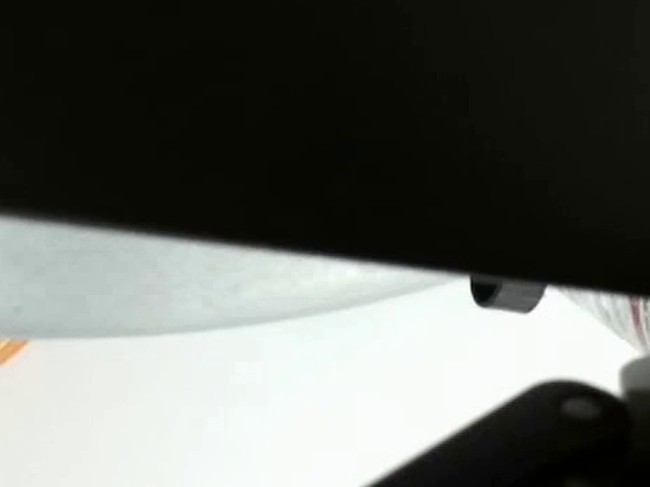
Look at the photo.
Operator: I need the actual distance from pixel column 155, row 468 to pixel column 386, row 369, not the on-screen one.
(A) 3.4 in
(B) 6.0 in
Robot: (A) 3.4 in
Operator: Given pixel column 595, row 368 and pixel column 610, row 409, return the one closer to the camera.
(A) pixel column 610, row 409
(B) pixel column 595, row 368
Robot: (A) pixel column 610, row 409
Operator: Camera distance of pixel column 155, row 468?
(A) 14.8 in
(B) 25.4 in
(C) 8.7 in
Robot: (A) 14.8 in
